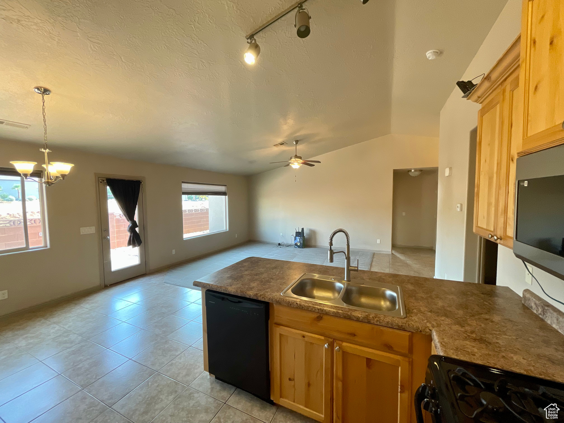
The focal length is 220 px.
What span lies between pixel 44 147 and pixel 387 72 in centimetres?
479

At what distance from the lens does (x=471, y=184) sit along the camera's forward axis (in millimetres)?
2383

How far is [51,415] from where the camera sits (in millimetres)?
1588

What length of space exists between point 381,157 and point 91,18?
5986 millimetres

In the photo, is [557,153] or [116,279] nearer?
[557,153]

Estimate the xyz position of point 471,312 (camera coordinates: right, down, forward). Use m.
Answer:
(1.08, 0.58, 1.22)

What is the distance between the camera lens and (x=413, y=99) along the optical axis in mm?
3260

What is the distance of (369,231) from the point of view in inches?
244

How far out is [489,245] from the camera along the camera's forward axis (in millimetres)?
2428

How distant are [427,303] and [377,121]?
13.4 ft

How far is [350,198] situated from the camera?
6395 millimetres

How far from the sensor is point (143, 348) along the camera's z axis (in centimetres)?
231

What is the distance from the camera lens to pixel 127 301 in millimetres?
3352

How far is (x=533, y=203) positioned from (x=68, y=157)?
505 cm

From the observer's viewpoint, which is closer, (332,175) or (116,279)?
(116,279)

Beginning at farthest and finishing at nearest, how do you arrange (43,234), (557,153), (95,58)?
(43,234) → (95,58) → (557,153)

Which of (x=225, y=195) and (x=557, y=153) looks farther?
(x=225, y=195)

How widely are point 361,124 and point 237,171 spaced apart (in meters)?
3.90

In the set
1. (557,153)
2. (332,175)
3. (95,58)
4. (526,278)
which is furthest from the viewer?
(332,175)

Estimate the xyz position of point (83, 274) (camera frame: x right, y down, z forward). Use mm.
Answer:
(-3310, 1042, 3580)

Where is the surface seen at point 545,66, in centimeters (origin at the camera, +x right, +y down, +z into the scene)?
(93, -51, 76)

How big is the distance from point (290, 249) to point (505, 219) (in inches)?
227

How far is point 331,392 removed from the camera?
4.51ft
